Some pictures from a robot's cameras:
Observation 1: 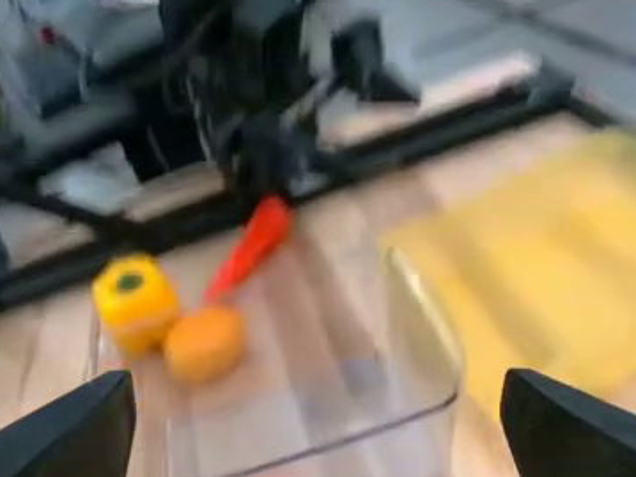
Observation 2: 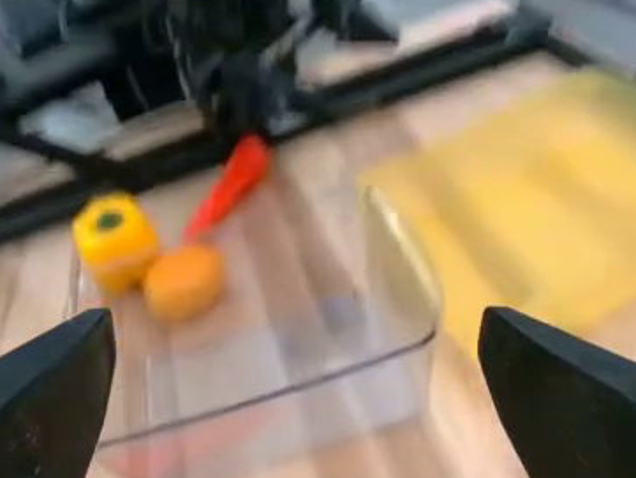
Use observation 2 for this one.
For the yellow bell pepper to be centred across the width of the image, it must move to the right.
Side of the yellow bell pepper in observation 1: left.
